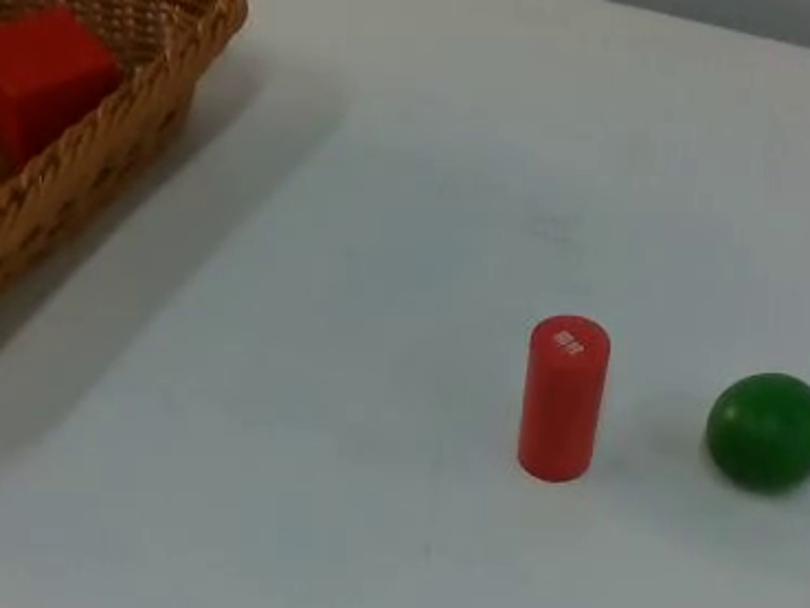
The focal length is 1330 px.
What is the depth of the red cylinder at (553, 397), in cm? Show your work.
Physical span ≈ 2.7 cm
Edge pixels: (526, 395), (600, 403)
Span in the image = √((600 - 526)² + (403 - 395)²) = 74 px
Depth = focal length · physical span / span in the image = 1330 · 2.7 / 74 = 48.5 cm
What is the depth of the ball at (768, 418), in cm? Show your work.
Physical span ≈ 4.3 cm
Edge pixels: (768, 374), (768, 490)
Span in the image = 490 - 374 = 116 px
Depth = focal length · physical span / span in the image = 1330 · 4.3 / 116 = 49.3 cm
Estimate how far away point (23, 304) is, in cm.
57.2
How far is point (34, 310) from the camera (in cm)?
56.9
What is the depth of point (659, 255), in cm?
60.1
